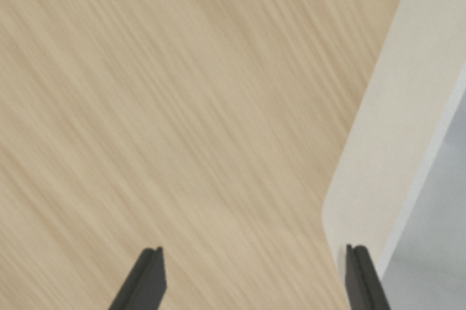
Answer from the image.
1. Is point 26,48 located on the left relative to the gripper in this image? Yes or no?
Yes
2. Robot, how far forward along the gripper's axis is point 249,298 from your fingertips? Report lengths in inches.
3.8 inches
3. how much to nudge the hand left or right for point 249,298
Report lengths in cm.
1.2 centimeters to the left
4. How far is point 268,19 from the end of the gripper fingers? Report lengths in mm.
132 millimeters
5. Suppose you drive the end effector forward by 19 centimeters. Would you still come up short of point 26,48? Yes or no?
No
